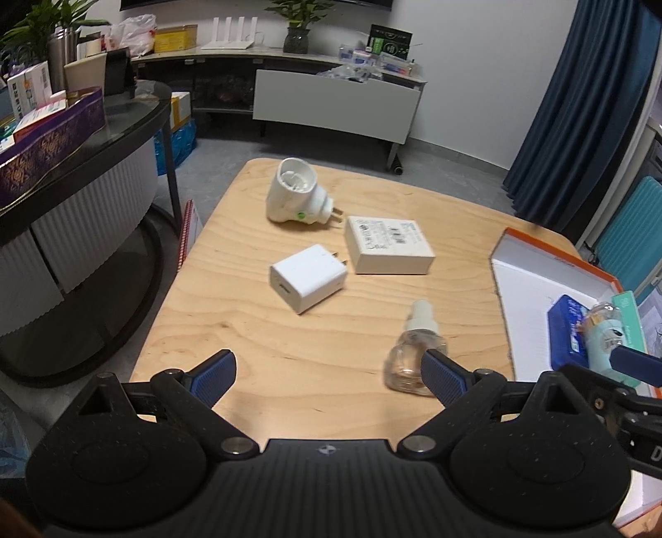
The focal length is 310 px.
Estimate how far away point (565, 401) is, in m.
0.07
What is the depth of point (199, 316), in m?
0.21
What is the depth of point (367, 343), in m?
0.22
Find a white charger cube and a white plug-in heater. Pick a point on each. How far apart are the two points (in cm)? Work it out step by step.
White charger cube: at (308, 279), depth ≈ 21.8 cm
White plug-in heater: at (295, 191), depth ≈ 25.3 cm
Difference across the image ≈ 7.6 cm
Depth difference = 25.3 − 21.8 = 3.5 cm
Straight-line distance = √(difference across the image² + depth difference²) = √(7.6² + 3.5²) = 8.4 cm
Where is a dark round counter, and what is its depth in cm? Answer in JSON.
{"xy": [82, 166], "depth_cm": 24.0}
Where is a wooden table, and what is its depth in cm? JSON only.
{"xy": [256, 347], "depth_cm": 20.2}
